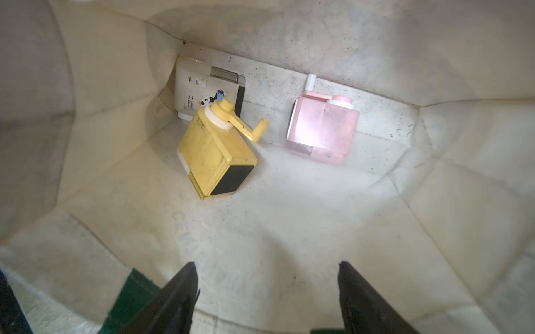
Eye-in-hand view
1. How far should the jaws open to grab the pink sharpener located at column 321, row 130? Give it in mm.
approx. 78 mm
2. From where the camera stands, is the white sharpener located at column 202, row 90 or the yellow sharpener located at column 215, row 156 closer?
the yellow sharpener
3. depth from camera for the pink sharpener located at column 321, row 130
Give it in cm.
approx. 22.4 cm
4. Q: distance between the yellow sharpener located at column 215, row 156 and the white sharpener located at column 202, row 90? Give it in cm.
approx. 9.4 cm
